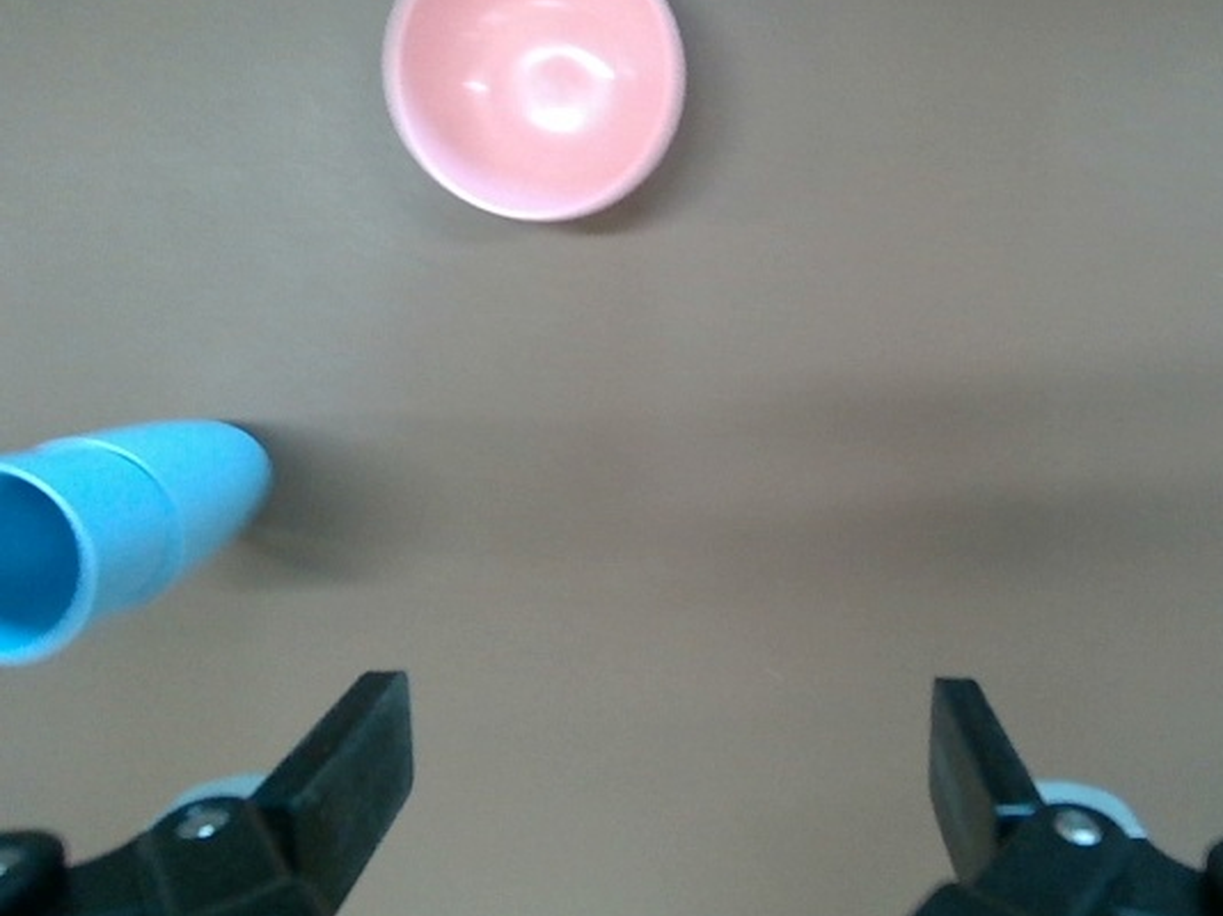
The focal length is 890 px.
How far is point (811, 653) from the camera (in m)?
0.514
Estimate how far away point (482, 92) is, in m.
0.450
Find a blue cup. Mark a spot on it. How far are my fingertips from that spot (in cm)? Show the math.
Where the fingertips would meet: at (680, 699), depth ≈ 16.4 cm
Blue cup: at (108, 511), depth ≈ 35.2 cm
Ahead = object depth − fingertip depth = 35.2 − 16.4 = 18.8 cm
Right of the fingertips ≈ -24.2 cm
Down from the fingertips ≈ -0.6 cm
Straight-line distance = √(ahead² + right² + down²) = √(18.8² + (-24.2)² + (-0.6)²) = 30.7 cm
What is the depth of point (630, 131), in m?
0.442
